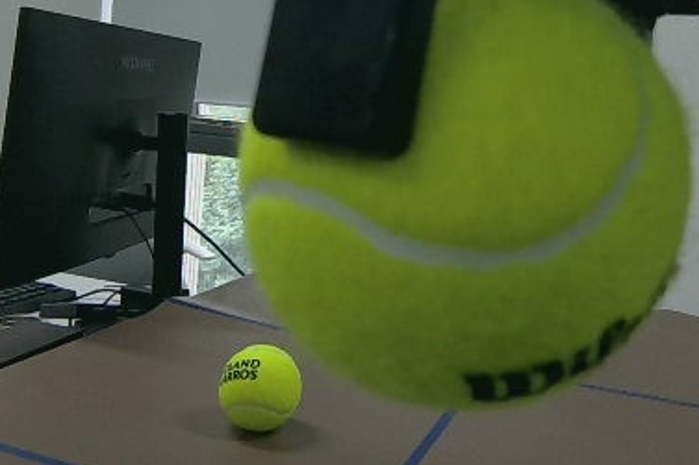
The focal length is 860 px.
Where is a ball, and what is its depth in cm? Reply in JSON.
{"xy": [466, 273], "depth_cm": 10.9}
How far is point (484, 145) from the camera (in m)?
0.11
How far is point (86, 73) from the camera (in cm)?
106.0
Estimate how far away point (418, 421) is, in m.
0.76
